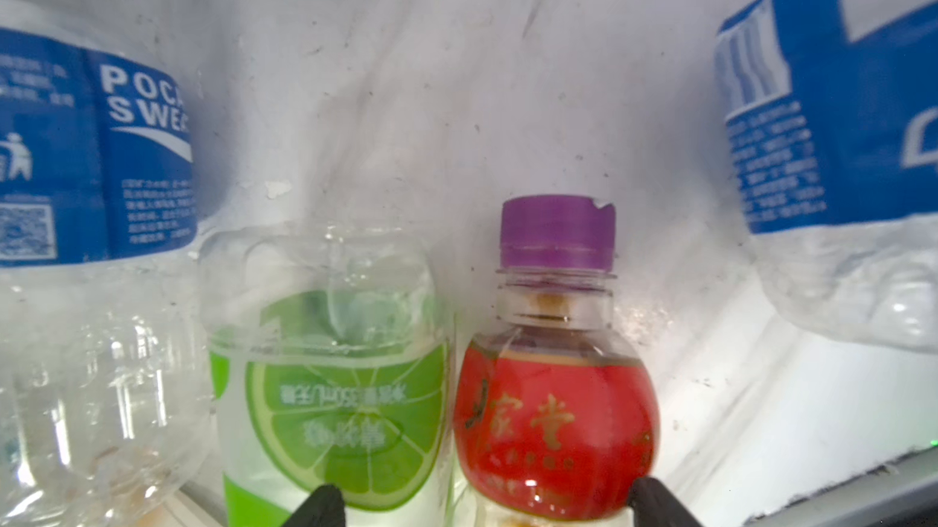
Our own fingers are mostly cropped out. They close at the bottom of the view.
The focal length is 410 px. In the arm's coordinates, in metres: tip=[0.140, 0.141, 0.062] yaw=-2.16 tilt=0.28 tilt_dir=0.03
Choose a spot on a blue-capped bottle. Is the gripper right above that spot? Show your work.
Blue-capped bottle: pixel (63, 409)
Going straight down, the gripper lands at: (481, 497)
Gap right in the picture ≈ -0.108 m
Gap up in the picture ≈ 0.013 m
Picture right, in the arm's axes = (cos(yaw), sin(yaw)) = (cos(-2.16), sin(-2.16)) = (-0.556, -0.831)
Picture up, in the arm's axes = (-sin(yaw), cos(yaw)) = (0.831, -0.556)
Move = gap right * picture right + gap up * picture up = -0.108 * (-0.556, -0.831) + 0.013 * (0.831, -0.556) = (0.071, 0.083) m
New position = tip + move = (0.140, 0.141) + (0.071, 0.083) = (0.211, 0.224) m
Length of the move = sqrt(0.071^2 + 0.083^2) = 0.109 m
Lined up (within 0.02 m)? 0.109 >= 0.02, so no
